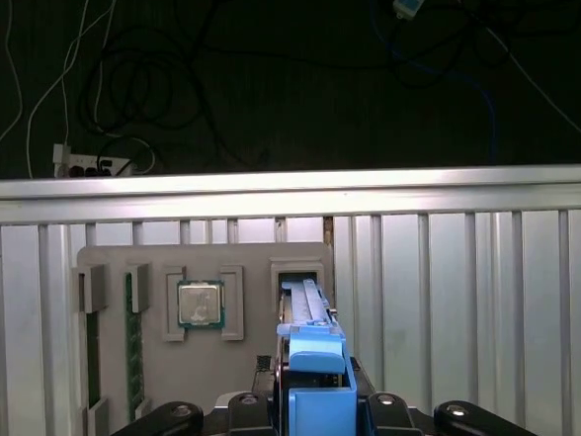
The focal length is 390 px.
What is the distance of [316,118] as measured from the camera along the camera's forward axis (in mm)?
1143

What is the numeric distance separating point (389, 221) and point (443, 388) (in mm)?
147

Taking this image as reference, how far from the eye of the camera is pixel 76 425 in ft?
0.970

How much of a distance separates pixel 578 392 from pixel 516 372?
2.19 inches

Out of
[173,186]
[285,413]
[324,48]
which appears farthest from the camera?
[324,48]

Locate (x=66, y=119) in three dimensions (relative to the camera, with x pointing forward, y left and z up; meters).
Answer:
(1.155, 0.666, 0.294)

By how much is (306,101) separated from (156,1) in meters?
0.533

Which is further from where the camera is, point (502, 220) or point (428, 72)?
point (428, 72)

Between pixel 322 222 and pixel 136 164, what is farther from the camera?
pixel 136 164

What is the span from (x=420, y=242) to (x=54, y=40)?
50.53 inches

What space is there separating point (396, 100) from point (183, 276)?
1.002 m

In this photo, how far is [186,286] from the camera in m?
0.305

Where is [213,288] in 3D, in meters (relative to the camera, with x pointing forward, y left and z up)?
(0.304, 0.060, -0.055)

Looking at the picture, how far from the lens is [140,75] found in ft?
3.774

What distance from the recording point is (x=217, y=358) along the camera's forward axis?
31.5 centimetres

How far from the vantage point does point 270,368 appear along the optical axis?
135 millimetres

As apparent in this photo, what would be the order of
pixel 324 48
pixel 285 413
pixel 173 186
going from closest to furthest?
pixel 285 413, pixel 173 186, pixel 324 48

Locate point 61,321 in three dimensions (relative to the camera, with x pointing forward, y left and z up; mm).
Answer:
(324, 192, -87)

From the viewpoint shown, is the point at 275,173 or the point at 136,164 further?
the point at 136,164

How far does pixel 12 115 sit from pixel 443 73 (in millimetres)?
1284

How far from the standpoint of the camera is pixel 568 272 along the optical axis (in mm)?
326

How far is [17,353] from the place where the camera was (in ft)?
1.063

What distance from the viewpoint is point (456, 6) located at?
113.2 cm
